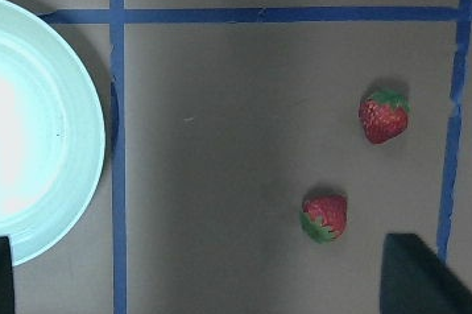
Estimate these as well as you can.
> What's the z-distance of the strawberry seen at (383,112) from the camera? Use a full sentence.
Measured from the camera, the strawberry seen at (383,112) is 40.5 centimetres away.
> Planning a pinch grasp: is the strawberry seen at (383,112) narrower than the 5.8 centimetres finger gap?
yep
